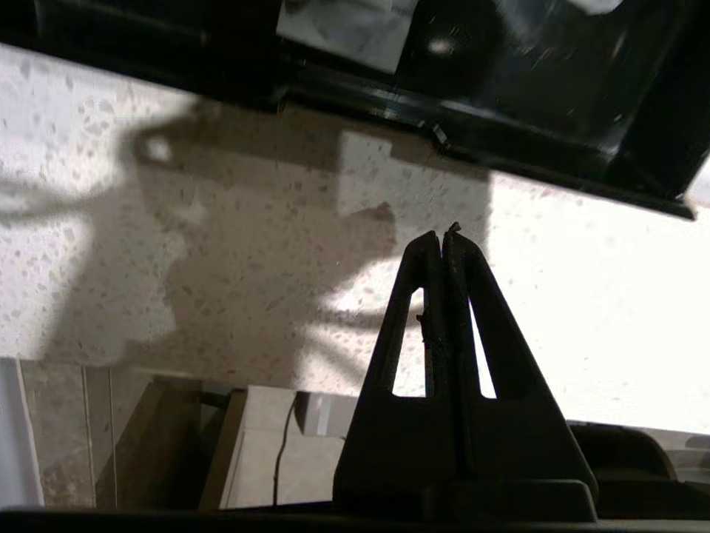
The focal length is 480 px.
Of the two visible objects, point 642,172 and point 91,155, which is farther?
point 91,155

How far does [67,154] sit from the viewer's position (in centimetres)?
17.9

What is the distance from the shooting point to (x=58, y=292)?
0.206m

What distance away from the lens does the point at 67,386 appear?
557 mm

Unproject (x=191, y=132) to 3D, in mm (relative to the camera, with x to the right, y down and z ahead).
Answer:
(-57, -47, 176)

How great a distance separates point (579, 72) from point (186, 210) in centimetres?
15.0

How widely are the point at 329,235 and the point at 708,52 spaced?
141mm

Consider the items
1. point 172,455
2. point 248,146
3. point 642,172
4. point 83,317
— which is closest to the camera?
point 642,172

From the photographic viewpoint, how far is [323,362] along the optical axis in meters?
0.226

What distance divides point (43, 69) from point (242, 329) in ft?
0.381

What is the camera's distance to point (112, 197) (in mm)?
187

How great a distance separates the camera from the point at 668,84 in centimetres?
14.9

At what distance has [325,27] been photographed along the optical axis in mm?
149

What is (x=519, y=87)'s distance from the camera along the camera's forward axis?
0.518 ft

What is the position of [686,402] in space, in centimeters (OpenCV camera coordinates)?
(18.2, 7.5, 24.4)

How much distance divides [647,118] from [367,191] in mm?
102

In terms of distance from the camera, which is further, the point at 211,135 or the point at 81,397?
the point at 81,397

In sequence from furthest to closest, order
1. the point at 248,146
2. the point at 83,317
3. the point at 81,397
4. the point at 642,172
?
the point at 81,397, the point at 83,317, the point at 248,146, the point at 642,172

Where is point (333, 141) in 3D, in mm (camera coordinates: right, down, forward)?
(-7, -45, 177)

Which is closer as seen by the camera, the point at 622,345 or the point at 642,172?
the point at 642,172

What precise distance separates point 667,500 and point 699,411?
18.6 cm

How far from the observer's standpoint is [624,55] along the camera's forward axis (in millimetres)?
152

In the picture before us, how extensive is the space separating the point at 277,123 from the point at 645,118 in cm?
12.8
